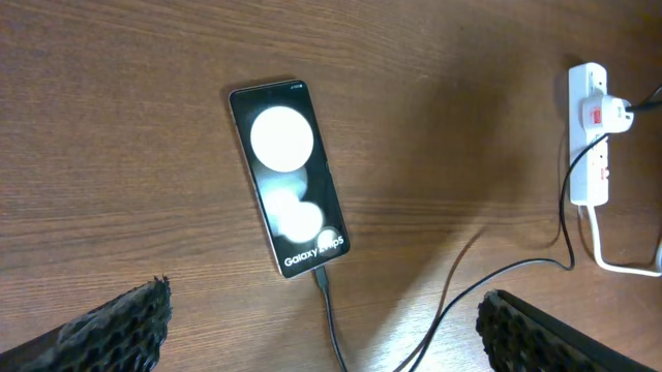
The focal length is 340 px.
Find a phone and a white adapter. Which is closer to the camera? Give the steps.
Phone: at (272, 106), depth ≈ 28.6 cm
White adapter: at (601, 117), depth ≈ 44.8 cm
Compare the depths: 28.6 < 44.8
Closer to the camera: phone
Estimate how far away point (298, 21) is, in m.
0.308
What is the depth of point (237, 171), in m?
0.280
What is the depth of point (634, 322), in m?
0.581
